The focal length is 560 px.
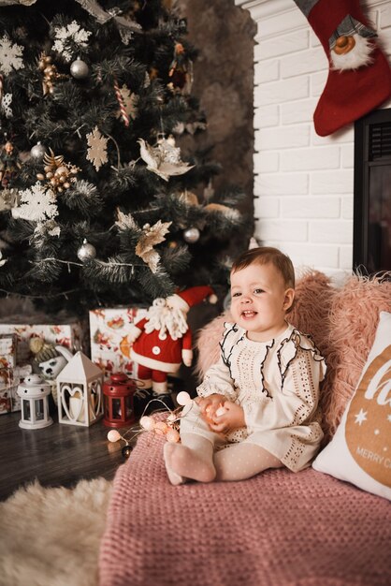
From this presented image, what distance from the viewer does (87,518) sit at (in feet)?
5.01

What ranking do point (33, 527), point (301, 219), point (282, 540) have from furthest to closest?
point (301, 219) → point (33, 527) → point (282, 540)

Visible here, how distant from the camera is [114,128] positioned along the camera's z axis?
2.41m

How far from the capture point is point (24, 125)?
91.0 inches

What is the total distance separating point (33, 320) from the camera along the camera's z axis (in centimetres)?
256

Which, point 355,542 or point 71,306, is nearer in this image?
point 355,542

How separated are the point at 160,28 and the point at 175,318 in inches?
51.0

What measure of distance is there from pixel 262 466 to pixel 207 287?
3.61 feet

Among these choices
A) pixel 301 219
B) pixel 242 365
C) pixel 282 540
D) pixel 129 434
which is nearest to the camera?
pixel 282 540

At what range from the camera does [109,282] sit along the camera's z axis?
2369 millimetres

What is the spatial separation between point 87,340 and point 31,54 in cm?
124

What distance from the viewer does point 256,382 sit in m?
1.75

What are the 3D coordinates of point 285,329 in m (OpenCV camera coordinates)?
(0.29, 0.11, 1.77)

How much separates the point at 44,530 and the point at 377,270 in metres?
1.68

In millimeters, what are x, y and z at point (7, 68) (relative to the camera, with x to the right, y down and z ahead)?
(-763, -907, 2266)

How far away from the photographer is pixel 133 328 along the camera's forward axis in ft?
7.76

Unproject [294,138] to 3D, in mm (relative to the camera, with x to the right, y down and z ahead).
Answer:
(453, -710, 2566)

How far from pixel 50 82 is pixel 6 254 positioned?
767 mm

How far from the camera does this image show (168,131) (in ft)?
8.30

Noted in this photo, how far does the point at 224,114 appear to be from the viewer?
328 centimetres

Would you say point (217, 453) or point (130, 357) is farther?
point (130, 357)

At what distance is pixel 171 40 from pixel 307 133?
0.74 meters
